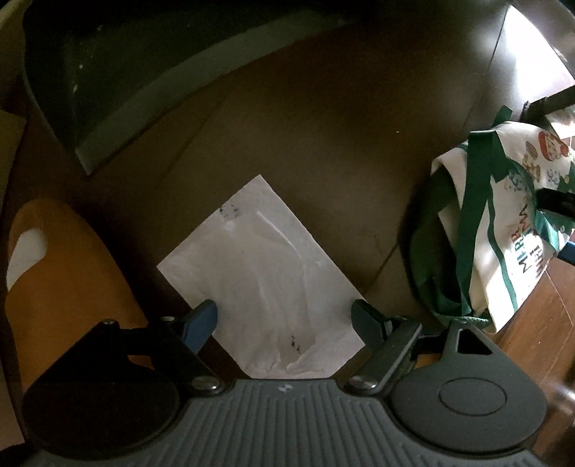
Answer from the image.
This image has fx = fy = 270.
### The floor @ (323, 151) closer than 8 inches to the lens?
Yes

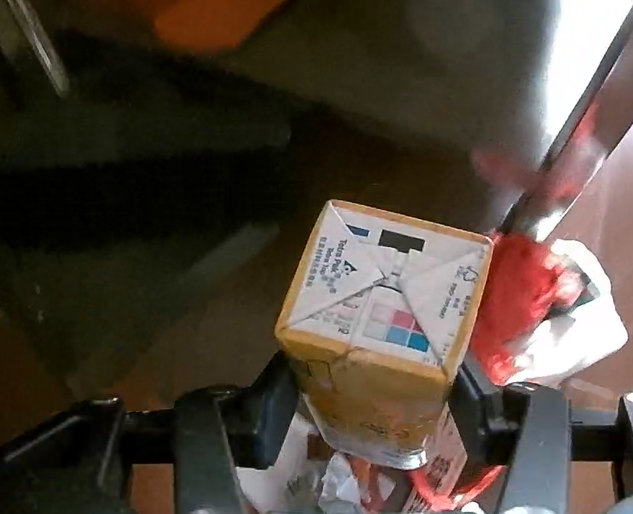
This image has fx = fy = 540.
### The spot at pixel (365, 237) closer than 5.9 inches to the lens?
Yes

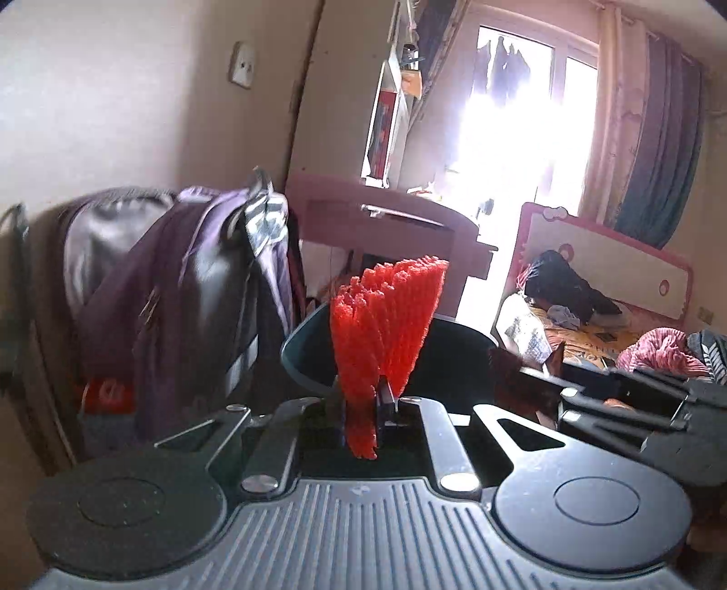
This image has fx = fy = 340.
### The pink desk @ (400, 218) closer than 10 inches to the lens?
No

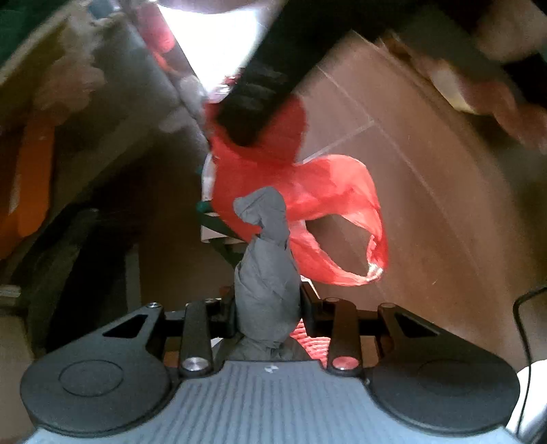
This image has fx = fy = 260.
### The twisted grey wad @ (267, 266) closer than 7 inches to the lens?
Yes

